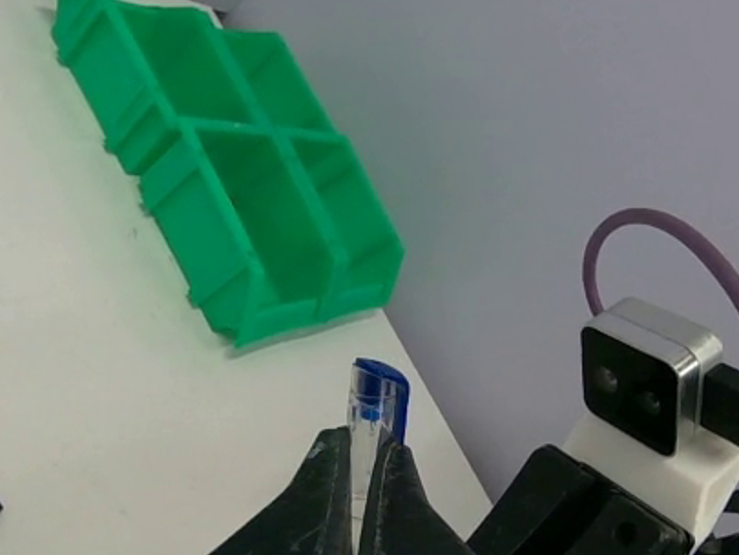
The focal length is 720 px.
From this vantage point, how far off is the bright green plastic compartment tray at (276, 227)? Approximately 66.4 centimeters.
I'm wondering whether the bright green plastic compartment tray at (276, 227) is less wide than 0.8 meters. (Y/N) Y.
